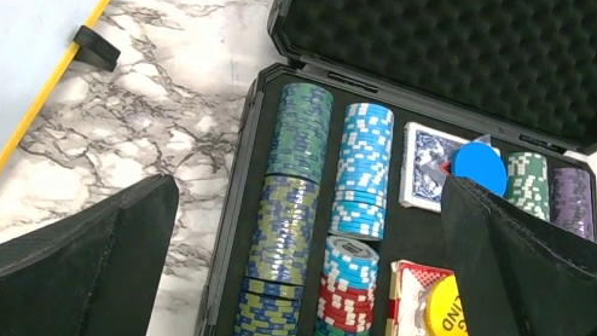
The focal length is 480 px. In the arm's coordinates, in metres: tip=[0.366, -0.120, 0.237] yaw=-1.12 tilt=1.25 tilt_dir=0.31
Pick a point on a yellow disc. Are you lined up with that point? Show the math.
Yellow disc: pixel (444, 316)
Where the gripper would land, going straight down: (196, 251)
Gap right in the image ≈ 0.154 m
Gap up in the image ≈ -0.044 m
Image right, in the arm's axes = (cos(yaw), sin(yaw)) = (cos(-1.12), sin(-1.12)) = (0.436, -0.900)
Image up, in the arm's axes = (-sin(yaw), cos(yaw)) = (0.900, 0.436)
Move = gap right × image right + gap up × image up = 0.154 × (0.436, -0.900) + (-0.044) × (0.900, 0.436) = (0.028, -0.158) m
Goal = tip + move = (0.366, -0.120) + (0.028, -0.158) = (0.394, -0.278) m
Distance to move = √(0.028² + (-0.158)²) = 0.160 m
Lined up (within 0.02 m)? 0.160 ≥ 0.02, so no
